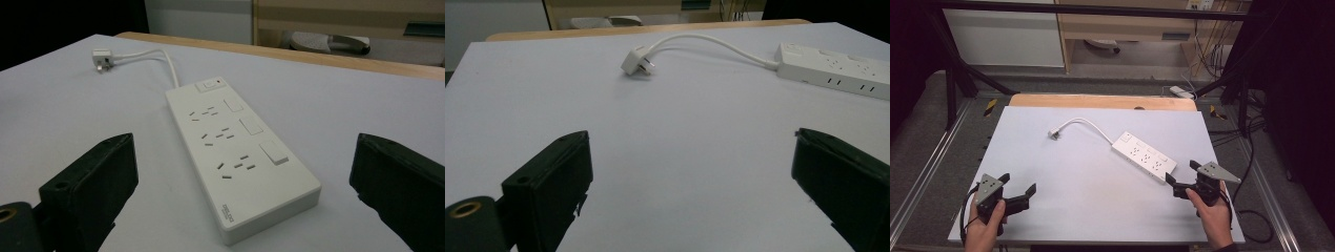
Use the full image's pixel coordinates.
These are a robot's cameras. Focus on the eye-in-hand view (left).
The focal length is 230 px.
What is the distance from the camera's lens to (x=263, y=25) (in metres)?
1.406

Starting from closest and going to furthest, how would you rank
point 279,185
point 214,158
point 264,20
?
point 279,185
point 214,158
point 264,20

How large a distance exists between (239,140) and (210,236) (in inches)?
3.56

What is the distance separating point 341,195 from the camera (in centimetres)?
19.7

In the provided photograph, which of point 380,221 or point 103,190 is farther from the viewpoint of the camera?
point 380,221

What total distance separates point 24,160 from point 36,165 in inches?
0.85

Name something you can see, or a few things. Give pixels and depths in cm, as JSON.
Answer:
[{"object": "power strip", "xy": [238, 152], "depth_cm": 21.2}]

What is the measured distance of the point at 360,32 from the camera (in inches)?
46.78

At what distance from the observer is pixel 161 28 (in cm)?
173.9

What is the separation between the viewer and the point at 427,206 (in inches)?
2.46

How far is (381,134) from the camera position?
0.247 metres

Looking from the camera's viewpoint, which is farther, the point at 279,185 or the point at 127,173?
the point at 279,185

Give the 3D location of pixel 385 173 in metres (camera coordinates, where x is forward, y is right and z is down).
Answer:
(0.075, 0.054, 0.015)

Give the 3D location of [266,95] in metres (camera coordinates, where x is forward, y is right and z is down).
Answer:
(0.325, 0.065, -0.044)

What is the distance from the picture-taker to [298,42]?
1711 millimetres

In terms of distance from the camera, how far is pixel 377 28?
3.755 ft

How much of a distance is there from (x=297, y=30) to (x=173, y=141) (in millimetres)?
1318

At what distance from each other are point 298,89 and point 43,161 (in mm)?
338
